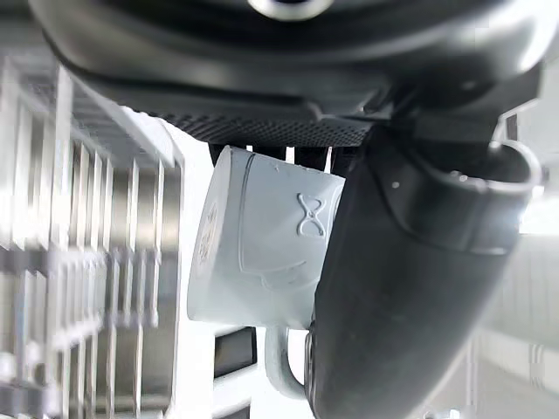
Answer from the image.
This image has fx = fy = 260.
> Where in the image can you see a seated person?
No seated person in view
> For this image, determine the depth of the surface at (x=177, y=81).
4.7 centimeters
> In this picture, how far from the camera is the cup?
8.3 centimeters
